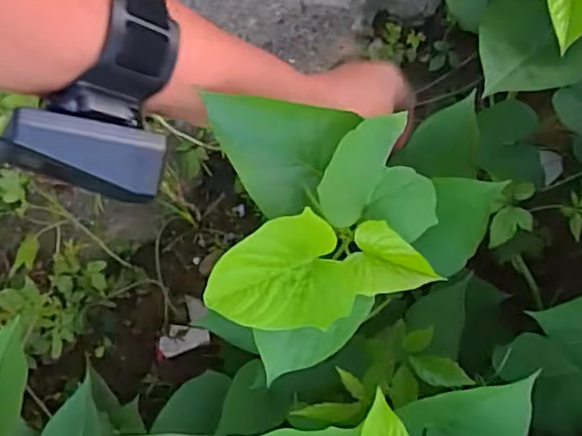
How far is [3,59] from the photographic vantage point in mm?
251

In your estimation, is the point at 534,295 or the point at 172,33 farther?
the point at 534,295

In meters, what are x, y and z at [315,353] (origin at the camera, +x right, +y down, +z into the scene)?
(0.012, 0.068, 0.311)

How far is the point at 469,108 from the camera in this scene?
342 mm

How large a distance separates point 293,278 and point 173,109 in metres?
0.105

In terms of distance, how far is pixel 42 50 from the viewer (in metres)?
0.250

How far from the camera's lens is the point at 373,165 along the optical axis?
299 mm

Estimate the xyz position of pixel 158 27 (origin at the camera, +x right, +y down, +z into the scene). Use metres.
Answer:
(-0.059, -0.085, 0.273)

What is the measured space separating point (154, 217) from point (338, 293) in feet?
1.120

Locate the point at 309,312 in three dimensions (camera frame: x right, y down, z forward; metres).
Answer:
(0.009, 0.045, 0.293)

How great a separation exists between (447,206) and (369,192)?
0.161ft

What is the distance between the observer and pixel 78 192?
610 mm

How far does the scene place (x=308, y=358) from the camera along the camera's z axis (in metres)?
0.312

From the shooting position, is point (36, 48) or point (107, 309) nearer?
point (36, 48)

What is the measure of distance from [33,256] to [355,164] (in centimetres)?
40.0

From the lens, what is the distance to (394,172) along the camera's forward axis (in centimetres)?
29.8

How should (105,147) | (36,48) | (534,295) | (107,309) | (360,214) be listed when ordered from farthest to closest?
(107,309) > (534,295) > (360,214) > (105,147) > (36,48)

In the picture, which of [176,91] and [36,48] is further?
[176,91]

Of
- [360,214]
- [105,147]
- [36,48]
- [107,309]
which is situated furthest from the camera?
[107,309]

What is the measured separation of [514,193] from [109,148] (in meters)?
0.293

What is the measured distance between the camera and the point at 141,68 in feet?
0.887

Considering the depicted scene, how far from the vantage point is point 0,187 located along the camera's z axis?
1.980 ft

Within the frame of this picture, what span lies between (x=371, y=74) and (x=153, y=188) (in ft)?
0.566
